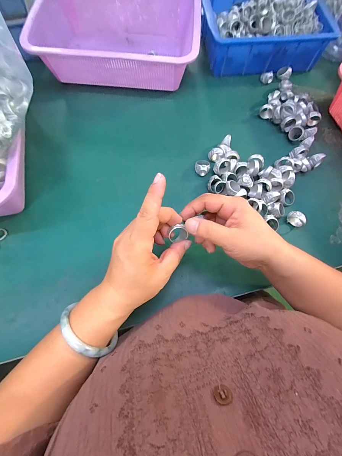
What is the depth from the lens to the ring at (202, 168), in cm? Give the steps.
Opposite edges: (202, 160), (202, 177)
Actual size across the line of sight ≈ 2.9 cm
Apparent size = 177 - 160 = 17 px
Focal length ≈ 220 px
Distance from the camera = focal length × actual size / apparent size = 220 × 2.9 / 17 = 37.5 cm
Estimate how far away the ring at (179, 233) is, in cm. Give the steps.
Opposite edges: (167, 237), (187, 231)
Actual size across the line of sight ≈ 2.4 cm
Apparent size = √((187 - 167)² + (237 - 231)²) = 21 px
Distance from the camera = focal length × actual size / apparent size = 220 × 2.4 / 21 = 25.1 cm
